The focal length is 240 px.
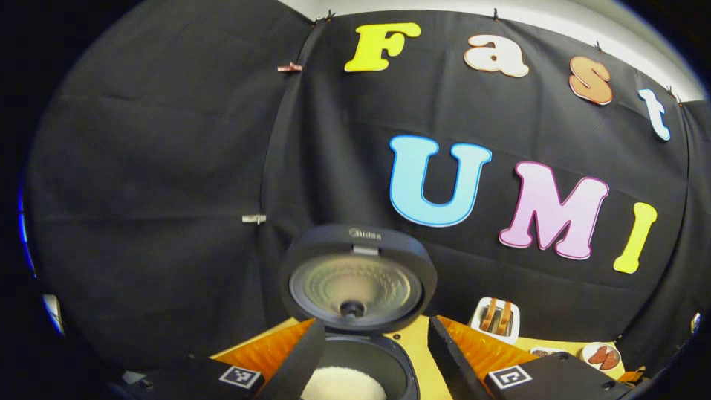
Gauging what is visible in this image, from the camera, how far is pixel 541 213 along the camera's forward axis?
1.812ft

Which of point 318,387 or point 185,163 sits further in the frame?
point 185,163

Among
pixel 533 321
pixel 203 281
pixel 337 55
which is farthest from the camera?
pixel 337 55

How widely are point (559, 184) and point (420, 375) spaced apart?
2.352 feet

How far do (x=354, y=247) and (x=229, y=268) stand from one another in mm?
771

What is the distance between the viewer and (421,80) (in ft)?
2.341

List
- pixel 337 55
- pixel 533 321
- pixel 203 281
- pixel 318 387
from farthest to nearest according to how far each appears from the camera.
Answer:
1. pixel 337 55
2. pixel 203 281
3. pixel 533 321
4. pixel 318 387

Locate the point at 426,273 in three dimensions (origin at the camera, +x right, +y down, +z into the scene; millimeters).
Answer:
(93, 111, 291)

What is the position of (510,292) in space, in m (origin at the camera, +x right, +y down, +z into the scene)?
(0.486, 0.329, 0.581)

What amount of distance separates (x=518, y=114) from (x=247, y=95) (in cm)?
95.1

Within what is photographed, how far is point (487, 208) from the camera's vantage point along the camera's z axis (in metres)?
0.632

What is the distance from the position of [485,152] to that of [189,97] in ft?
3.203

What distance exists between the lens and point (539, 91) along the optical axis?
0.514 metres

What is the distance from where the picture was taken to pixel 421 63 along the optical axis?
2.329 ft

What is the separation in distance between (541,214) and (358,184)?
2.018 feet

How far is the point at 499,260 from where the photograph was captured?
1.991 ft

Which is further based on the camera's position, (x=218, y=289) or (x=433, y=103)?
(x=218, y=289)

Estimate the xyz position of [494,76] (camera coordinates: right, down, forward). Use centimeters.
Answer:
(44.9, -48.2, 59.1)

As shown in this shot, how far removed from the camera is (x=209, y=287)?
729 millimetres

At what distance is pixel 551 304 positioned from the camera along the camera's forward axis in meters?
0.505

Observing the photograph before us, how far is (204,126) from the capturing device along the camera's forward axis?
65.8cm

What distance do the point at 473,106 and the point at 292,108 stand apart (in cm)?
69.8
